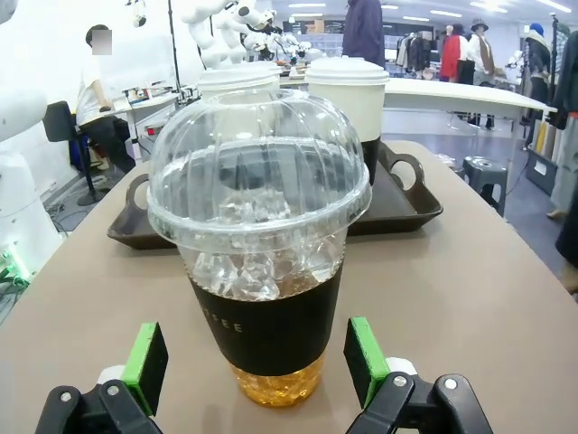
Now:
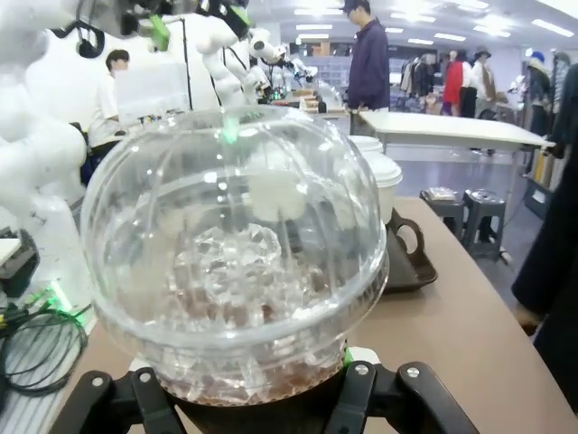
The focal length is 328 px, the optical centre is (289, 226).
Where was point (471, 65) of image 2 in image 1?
[468, 39]
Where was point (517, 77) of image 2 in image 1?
[516, 52]
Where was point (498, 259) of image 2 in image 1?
hidden
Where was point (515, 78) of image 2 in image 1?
[513, 53]
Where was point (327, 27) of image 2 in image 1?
[320, 5]
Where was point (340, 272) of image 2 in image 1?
moved
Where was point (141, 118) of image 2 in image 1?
[125, 92]
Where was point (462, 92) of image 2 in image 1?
[460, 66]
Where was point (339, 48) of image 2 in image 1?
[333, 26]
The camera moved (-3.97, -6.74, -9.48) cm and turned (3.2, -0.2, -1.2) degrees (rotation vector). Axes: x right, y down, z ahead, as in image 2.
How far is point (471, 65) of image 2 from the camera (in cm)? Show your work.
Match in image 1: (468, 39)
Lens distortion: too large to triangulate
Estimated depth ≈ 433.8 cm
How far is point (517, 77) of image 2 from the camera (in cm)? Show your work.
Match in image 1: (516, 52)
Lens distortion: too large to triangulate
Estimated depth ≈ 435.4 cm
